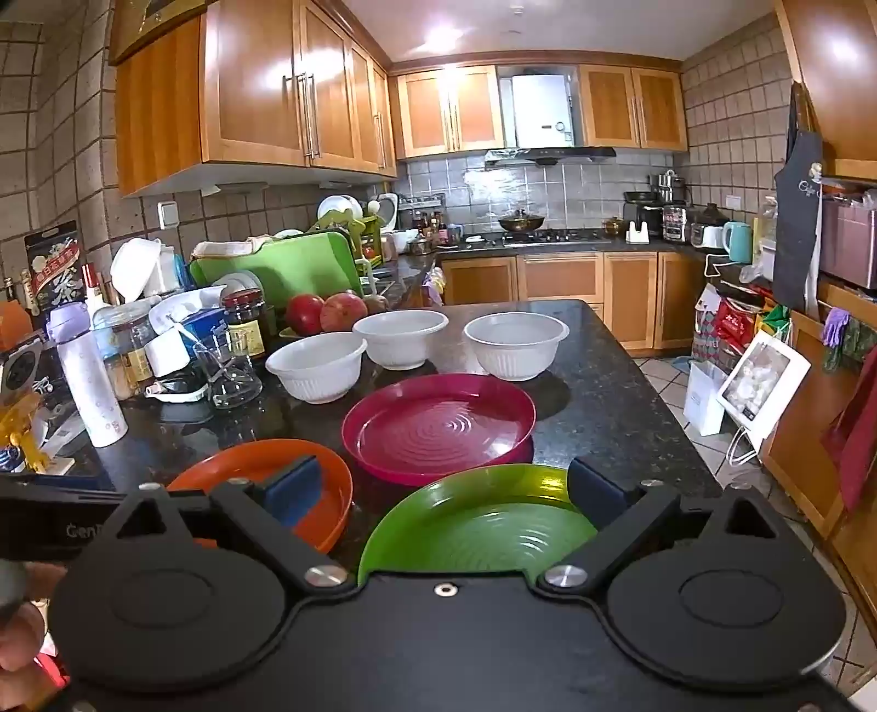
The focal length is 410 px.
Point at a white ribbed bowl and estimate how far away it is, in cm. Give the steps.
Pixel: (525, 349)
Endpoints: (472, 346), (557, 346)
Size in the image = 557 - 472 = 85 px
Actual size ≈ 9.5 cm
Distance = focal length · actual size / size in the image = 410 · 9.5 / 85 = 45.8 cm
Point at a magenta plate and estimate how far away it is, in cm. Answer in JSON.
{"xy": [418, 431], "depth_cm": 39.5}
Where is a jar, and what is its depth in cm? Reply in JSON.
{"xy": [245, 307], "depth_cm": 53.4}
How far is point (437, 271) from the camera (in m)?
2.362
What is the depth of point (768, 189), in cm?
154.1
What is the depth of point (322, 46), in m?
1.300
